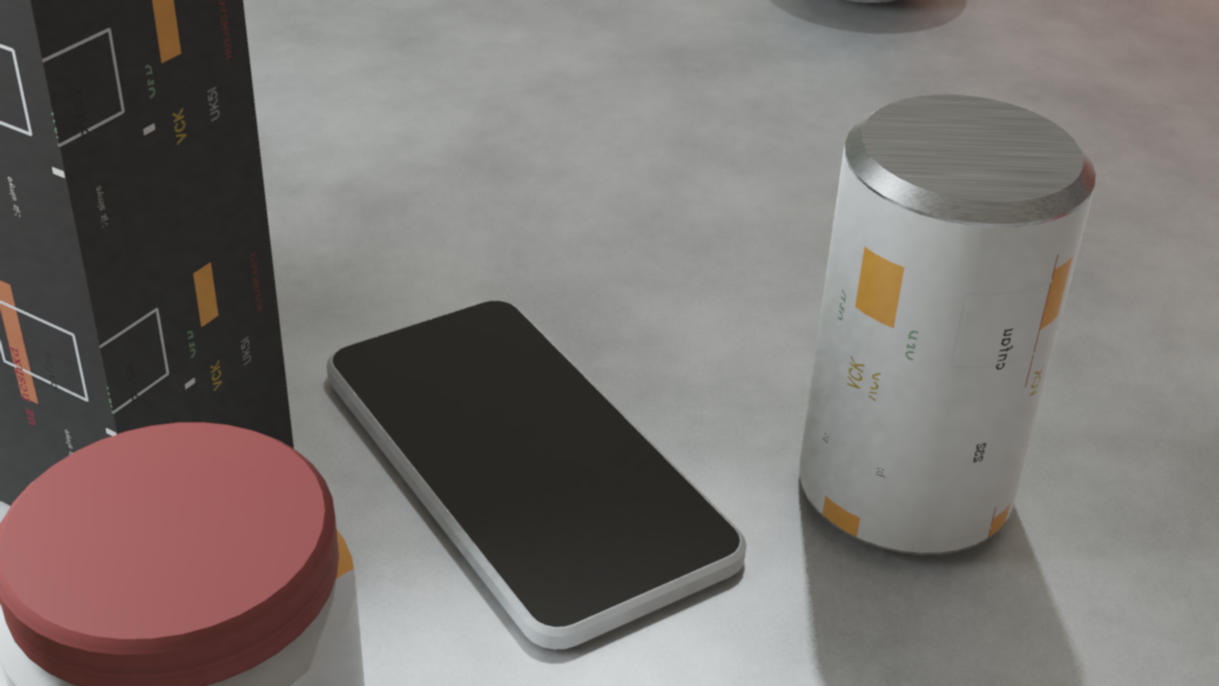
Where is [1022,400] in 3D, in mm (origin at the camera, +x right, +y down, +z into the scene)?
(114, 16, 427)

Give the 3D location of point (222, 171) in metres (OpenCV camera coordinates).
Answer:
(-0.102, -0.045, 0.408)

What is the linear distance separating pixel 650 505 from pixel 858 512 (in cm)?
6.1

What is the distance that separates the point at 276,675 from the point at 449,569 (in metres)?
0.148

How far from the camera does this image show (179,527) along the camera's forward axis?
30.6cm

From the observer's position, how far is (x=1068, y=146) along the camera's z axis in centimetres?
41.0

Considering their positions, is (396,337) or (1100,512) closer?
(1100,512)

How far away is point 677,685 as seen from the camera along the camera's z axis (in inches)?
16.30

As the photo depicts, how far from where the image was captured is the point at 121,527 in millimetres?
305

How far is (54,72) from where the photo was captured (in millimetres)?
347

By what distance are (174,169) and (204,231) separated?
0.023m

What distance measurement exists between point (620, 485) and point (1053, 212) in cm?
15.3

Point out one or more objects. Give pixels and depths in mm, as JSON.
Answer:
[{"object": "can", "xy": [939, 318], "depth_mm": 403}]

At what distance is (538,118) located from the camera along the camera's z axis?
668 mm

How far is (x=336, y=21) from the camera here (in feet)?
2.428

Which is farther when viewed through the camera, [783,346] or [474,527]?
[783,346]

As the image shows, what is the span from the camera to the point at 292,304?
55.0 cm

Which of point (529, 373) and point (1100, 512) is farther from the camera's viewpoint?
point (529, 373)
